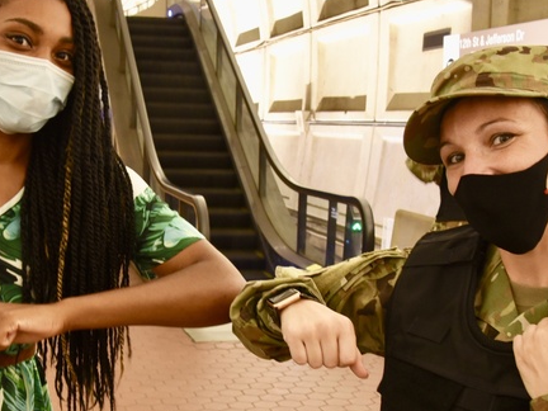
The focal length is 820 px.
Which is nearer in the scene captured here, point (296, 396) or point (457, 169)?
point (457, 169)

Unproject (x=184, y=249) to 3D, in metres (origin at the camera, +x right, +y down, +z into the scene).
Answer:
(-0.17, 0.08, 1.51)

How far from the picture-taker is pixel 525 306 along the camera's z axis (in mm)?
1320

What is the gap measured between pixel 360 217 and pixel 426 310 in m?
6.02

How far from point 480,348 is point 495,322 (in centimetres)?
9

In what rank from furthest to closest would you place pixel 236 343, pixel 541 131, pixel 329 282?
pixel 236 343, pixel 329 282, pixel 541 131

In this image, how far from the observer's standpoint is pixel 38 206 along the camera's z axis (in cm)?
140

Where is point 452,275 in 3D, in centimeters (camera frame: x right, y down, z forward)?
(30, 12, 139)

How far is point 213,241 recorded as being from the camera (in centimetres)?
838

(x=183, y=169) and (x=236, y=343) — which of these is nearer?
(x=236, y=343)

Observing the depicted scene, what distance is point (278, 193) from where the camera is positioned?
8.87 metres

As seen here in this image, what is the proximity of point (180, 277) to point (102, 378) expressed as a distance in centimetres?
31

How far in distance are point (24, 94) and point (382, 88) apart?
7.78 metres

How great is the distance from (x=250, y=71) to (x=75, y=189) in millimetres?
12960

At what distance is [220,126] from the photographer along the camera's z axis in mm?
10378

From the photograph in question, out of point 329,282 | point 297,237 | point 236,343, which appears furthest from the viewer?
point 297,237

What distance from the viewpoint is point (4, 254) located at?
4.47 ft

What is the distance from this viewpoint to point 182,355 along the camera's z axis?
246 inches

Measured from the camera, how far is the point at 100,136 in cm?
154

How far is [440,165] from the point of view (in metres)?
1.54

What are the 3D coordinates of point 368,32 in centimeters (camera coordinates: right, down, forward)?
(103, -189, 943)

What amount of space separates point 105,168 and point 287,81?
1095 centimetres
